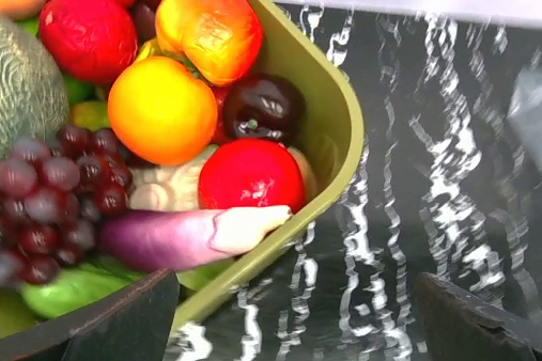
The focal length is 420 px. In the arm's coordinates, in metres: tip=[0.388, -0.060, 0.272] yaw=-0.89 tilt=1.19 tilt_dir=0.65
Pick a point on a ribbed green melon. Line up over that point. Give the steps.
Ribbed green melon: pixel (12, 85)
Spot straight below the gripper: (276, 335)
Gap right in the image ≈ -0.172 m
Gap up in the image ≈ 0.134 m
Image right, in the arm's axes = (cos(yaw), sin(yaw)) = (cos(-0.89), sin(-0.89)) = (0.629, -0.777)
Image up, in the arm's axes = (-sin(yaw), cos(yaw)) = (0.777, 0.629)
Move = gap right × image right + gap up × image up = -0.172 × (0.629, -0.777) + 0.134 × (0.777, 0.629) = (-0.004, 0.218) m
New position = tip + move = (0.388, -0.060) + (-0.004, 0.218) = (0.384, 0.158) m
Length of the move = √((-0.004)² + 0.218²) = 0.218 m
Lined up already (within 0.02 m)? 0.218 ≥ 0.02, so no
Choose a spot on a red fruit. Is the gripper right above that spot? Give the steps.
Red fruit: pixel (249, 171)
Spot straight below the gripper: (276, 335)
Gap right in the image ≈ -0.025 m
Gap up in the image ≈ 0.093 m
Image right, in the arm's axes = (cos(yaw), sin(yaw)) = (cos(-0.89), sin(-0.89)) = (0.629, -0.777)
Image up, in the arm's axes = (-sin(yaw), cos(yaw)) = (0.777, 0.629)
Move = gap right × image right + gap up × image up = -0.025 × (0.629, -0.777) + 0.093 × (0.777, 0.629) = (0.057, 0.078) m
New position = tip + move = (0.388, -0.060) + (0.057, 0.078) = (0.445, 0.018) m
Length of the move = √(0.057² + 0.078²) = 0.097 m
Lined up (within 0.02 m)? 0.097 ≥ 0.02, so no
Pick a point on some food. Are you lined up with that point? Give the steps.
Food: pixel (206, 21)
Spot straight below the gripper: (276, 335)
Gap right in the image ≈ -0.057 m
Gap up in the image ≈ 0.193 m
Image right, in the arm's axes = (cos(yaw), sin(yaw)) = (cos(-0.89), sin(-0.89)) = (0.629, -0.777)
Image up, in the arm's axes = (-sin(yaw), cos(yaw)) = (0.777, 0.629)
Move = gap right × image right + gap up × image up = -0.057 × (0.629, -0.777) + 0.193 × (0.777, 0.629) = (0.114, 0.166) m
New position = tip + move = (0.388, -0.060) + (0.114, 0.166) = (0.502, 0.106) m
Length of the move = √(0.114² + 0.166²) = 0.201 m
Lined up (within 0.02 m)? 0.201 ≥ 0.02, so no
